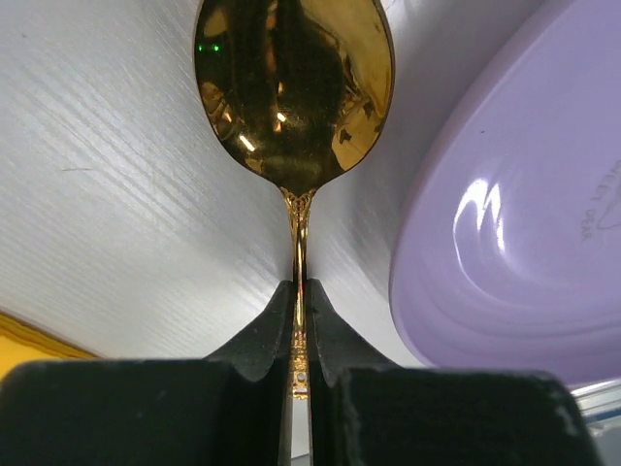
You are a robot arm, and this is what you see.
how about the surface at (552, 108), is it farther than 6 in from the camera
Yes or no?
No.

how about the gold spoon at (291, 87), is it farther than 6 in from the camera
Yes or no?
No.

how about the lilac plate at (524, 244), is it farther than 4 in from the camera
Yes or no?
Yes.

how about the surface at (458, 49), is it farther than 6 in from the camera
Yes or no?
No.

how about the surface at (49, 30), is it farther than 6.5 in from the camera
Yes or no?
No.

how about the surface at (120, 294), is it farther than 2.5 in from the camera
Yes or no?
Yes.

